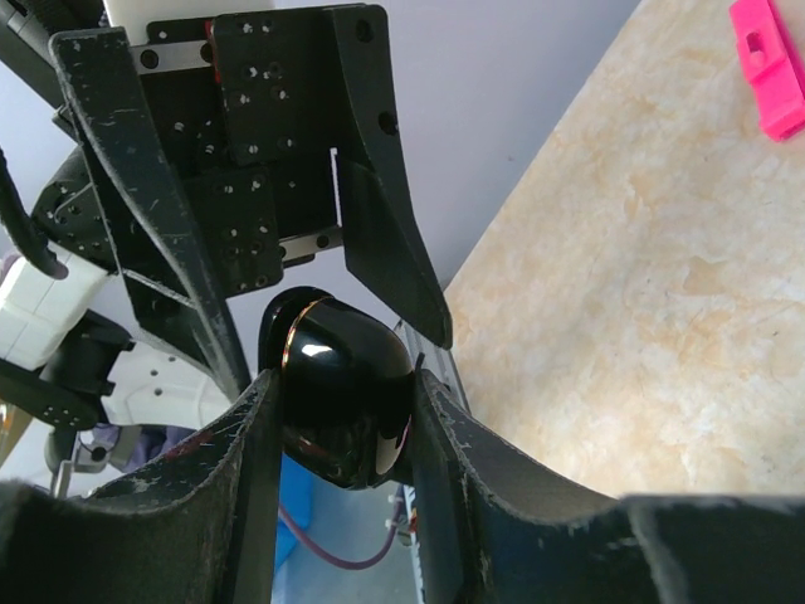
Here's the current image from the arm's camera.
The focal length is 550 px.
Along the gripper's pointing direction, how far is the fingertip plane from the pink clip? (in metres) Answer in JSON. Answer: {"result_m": 0.273}
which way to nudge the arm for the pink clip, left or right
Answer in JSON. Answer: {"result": "right"}
